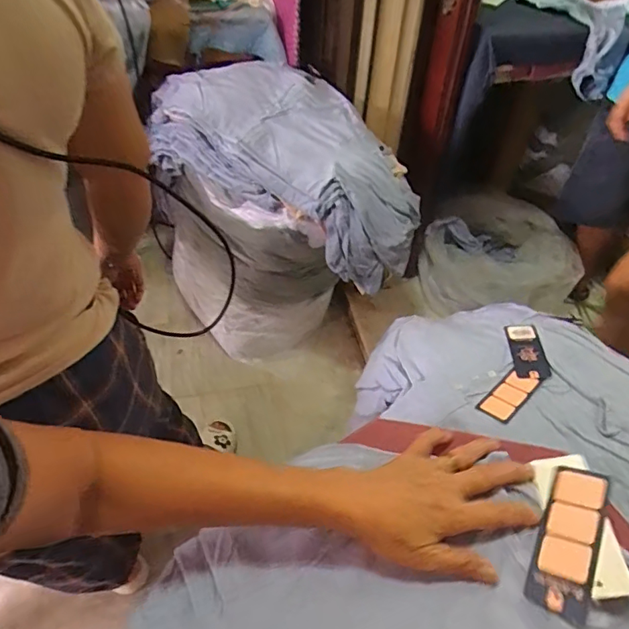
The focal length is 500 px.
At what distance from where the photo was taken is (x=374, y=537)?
391 mm

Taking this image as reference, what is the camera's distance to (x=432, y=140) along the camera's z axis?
1.497 m

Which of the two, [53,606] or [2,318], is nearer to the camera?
[2,318]

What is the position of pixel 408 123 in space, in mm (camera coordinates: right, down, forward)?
(278, -563, 1483)

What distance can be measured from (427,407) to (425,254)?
46.30 inches

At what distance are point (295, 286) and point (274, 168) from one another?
15.54 inches

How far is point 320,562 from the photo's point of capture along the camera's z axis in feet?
1.364

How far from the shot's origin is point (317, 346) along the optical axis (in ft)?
5.414

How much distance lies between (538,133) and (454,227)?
0.453 metres

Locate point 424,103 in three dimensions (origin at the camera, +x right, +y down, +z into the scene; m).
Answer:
(0.315, -0.606, 1.446)

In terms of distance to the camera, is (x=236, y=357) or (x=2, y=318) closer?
(x=2, y=318)

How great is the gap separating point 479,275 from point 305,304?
584 millimetres

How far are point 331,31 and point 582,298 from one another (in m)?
1.234

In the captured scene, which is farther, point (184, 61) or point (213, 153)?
point (184, 61)

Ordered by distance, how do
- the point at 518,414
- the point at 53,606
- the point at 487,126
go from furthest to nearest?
the point at 487,126, the point at 53,606, the point at 518,414

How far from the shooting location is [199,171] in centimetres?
137.1

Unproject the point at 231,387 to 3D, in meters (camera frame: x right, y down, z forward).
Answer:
(-0.268, 0.234, 1.614)

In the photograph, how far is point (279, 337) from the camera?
1.592 meters

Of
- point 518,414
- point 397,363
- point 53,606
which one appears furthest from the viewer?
point 53,606

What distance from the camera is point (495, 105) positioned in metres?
1.634

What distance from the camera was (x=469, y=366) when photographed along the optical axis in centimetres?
71.0

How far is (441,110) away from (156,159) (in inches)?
32.75

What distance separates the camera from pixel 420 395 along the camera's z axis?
70.0 centimetres
